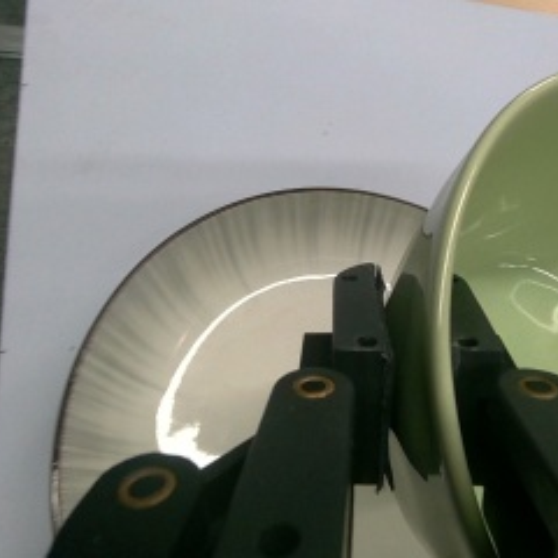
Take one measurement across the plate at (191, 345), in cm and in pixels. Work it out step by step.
True span ≈ 13.7 cm
Edge pixels: (52, 511), (337, 188)
Apparent span = √((337 - 52)² + (511 - 188)²) = 431 px
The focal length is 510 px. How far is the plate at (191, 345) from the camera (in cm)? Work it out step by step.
Distance = focal length · true span / apparent span = 510 · 13.7 / 431 = 16.2 cm
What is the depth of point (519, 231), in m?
0.161
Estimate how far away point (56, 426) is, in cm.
12.7
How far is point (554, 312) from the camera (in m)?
0.168
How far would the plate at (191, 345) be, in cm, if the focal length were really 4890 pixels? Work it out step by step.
Distance = focal length · true span / apparent span = 4890 · 13.7 / 431 = 155.4 cm
